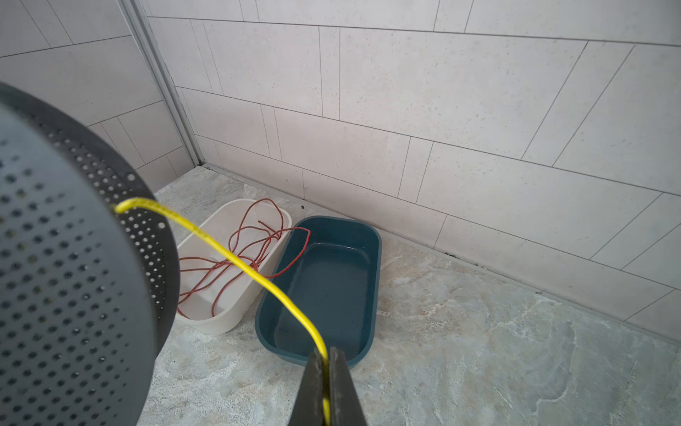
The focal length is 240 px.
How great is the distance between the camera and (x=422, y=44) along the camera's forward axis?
0.325m

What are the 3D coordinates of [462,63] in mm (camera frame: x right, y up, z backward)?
(177, 205, -314)

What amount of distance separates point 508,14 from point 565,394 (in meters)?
0.449

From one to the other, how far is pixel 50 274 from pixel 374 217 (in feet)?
1.687

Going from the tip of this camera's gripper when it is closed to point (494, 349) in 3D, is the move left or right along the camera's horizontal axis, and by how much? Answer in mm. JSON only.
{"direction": "right", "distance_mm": 251}

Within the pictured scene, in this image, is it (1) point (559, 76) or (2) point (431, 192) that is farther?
(2) point (431, 192)

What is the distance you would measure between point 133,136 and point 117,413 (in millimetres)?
728

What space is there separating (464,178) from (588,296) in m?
0.284

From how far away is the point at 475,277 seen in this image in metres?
0.441

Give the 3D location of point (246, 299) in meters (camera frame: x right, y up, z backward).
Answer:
(-0.127, -0.102, -0.374)

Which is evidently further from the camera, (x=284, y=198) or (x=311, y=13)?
(x=284, y=198)

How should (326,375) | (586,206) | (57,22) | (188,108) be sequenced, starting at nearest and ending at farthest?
1. (326,375)
2. (586,206)
3. (57,22)
4. (188,108)

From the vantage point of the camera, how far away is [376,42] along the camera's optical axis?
0.351 meters

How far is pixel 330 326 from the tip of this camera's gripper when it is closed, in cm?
30.5

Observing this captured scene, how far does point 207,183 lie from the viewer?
662 millimetres

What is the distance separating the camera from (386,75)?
0.369 metres

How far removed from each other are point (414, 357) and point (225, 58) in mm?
635

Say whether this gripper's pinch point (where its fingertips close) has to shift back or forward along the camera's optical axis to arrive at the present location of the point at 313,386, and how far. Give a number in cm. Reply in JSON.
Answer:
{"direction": "back", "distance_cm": 2.0}

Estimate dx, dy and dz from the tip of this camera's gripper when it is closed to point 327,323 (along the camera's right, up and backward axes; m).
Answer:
(0.000, -0.091, -0.292)

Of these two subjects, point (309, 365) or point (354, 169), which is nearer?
point (309, 365)

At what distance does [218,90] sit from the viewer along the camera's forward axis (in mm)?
566

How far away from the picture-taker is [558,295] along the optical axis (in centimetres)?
43.2

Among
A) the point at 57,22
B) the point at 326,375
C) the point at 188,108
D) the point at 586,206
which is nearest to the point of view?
the point at 326,375

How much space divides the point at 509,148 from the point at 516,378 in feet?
0.991

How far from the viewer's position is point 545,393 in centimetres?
31.9

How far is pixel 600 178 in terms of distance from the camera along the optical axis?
0.312 metres

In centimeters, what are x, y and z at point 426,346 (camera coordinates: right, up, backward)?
(14.9, -16.5, -36.2)
